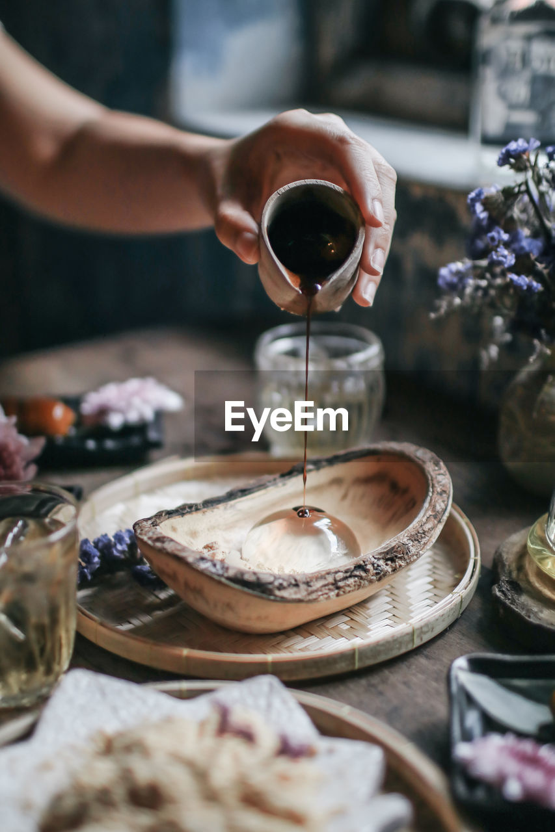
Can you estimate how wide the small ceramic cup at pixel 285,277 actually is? 5.8 centimetres
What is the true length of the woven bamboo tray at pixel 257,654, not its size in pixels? 21.5 centimetres
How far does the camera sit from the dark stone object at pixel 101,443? 86.1 centimetres
